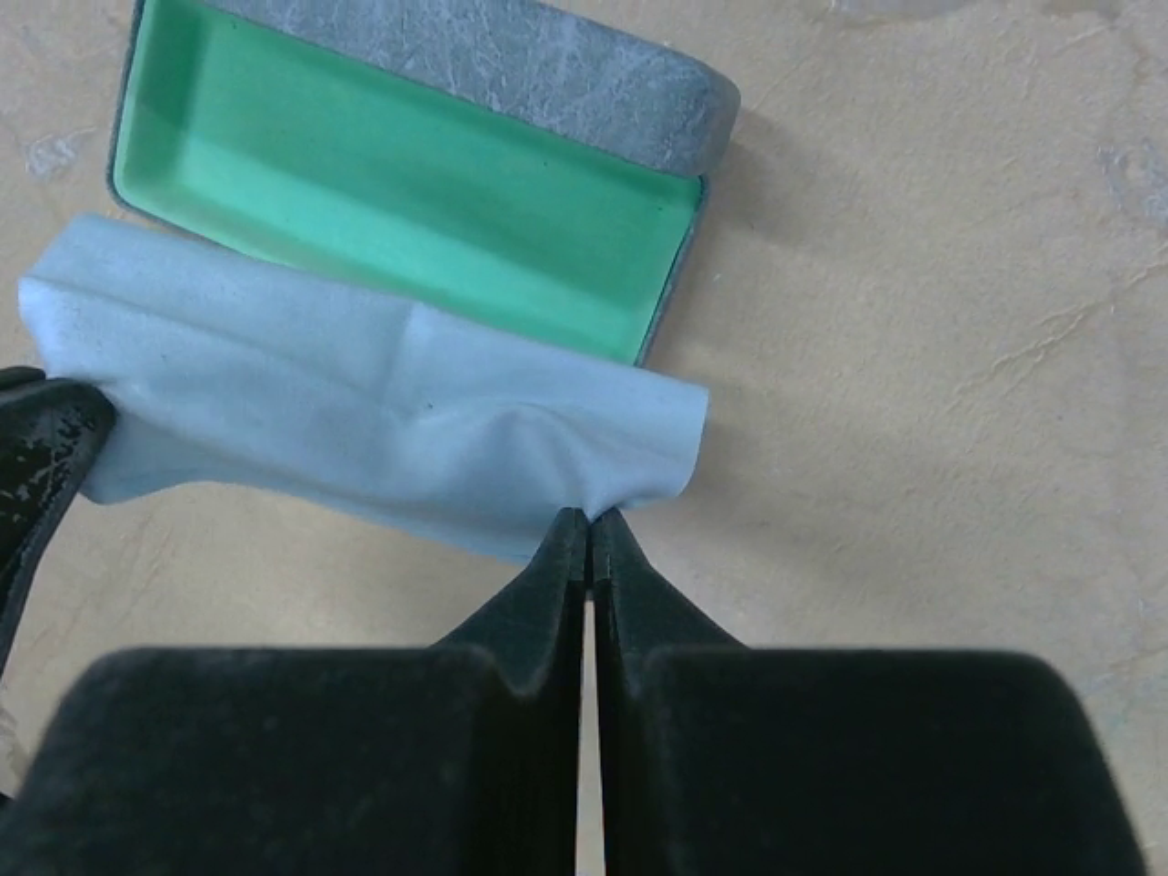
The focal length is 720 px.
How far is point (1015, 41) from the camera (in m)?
0.167
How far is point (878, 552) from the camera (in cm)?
19.9
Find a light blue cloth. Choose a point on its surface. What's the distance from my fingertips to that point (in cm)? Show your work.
Where the fingertips would meet: at (590, 523), depth ≈ 15.0 cm
Light blue cloth: at (367, 402), depth ≈ 14.5 cm
Forward = object depth - fingertip depth = 14.5 - 15.0 = -0.5 cm
Right of the fingertips ≈ -4.5 cm
Down from the fingertips ≈ -2.5 cm
Straight-line distance = sqrt(forward^2 + right^2 + down^2) = sqrt((-0.5)^2 + (-4.5)^2 + (-2.5)^2) = 5.2 cm
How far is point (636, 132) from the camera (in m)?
0.110
